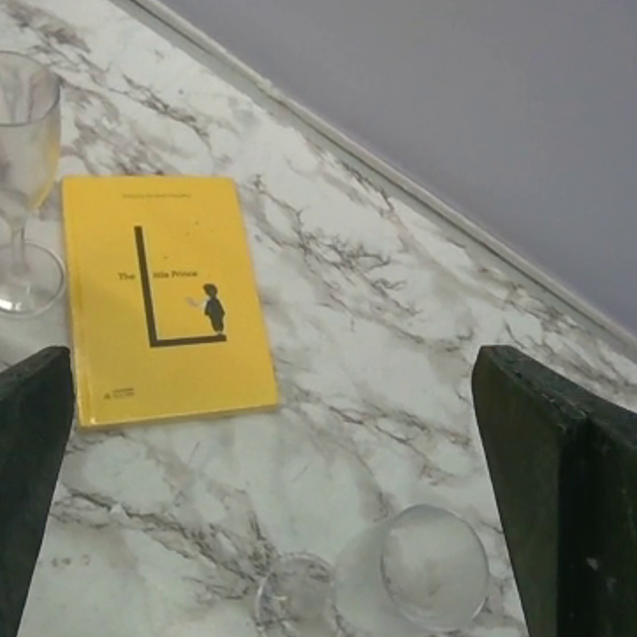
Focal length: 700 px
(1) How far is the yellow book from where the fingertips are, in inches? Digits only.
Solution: 15.9
